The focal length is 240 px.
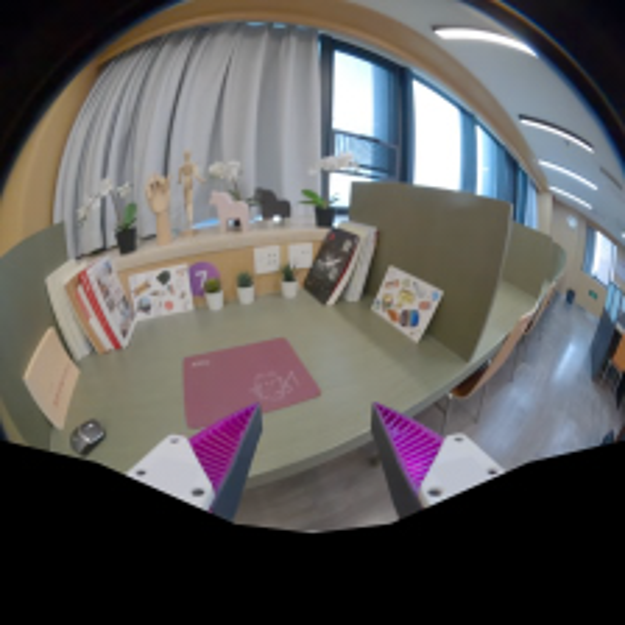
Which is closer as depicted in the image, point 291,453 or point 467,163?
point 291,453

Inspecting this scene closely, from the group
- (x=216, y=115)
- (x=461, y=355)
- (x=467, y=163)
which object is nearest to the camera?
(x=461, y=355)

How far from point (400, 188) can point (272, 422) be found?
671 millimetres

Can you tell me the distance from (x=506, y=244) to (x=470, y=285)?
0.465 feet

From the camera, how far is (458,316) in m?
0.530

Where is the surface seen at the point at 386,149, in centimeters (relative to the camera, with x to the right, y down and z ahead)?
(51.6, -114.1, 137.9)

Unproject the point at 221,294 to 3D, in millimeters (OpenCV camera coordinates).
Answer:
(-285, -54, 727)

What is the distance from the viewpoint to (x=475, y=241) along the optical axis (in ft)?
1.446

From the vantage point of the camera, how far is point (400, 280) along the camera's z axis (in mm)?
683

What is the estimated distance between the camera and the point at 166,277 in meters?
0.668

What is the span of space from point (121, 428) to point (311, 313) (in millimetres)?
596

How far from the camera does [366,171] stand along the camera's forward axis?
1.392 m

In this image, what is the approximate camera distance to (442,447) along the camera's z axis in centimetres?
8.7

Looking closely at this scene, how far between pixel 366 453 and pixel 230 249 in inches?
43.32

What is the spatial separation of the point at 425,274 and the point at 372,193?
32.6 cm

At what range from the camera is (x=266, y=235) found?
767 mm

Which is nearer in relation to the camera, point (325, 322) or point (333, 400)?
point (333, 400)

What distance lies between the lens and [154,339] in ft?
1.897

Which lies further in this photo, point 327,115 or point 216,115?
point 327,115

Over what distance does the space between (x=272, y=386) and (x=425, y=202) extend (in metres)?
0.577

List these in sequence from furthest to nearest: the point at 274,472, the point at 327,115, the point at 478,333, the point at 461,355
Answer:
the point at 327,115 → the point at 461,355 → the point at 478,333 → the point at 274,472

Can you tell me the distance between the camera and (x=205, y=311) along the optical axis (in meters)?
0.728

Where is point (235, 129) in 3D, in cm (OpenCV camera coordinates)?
(-36.0, -84.9, 85.6)
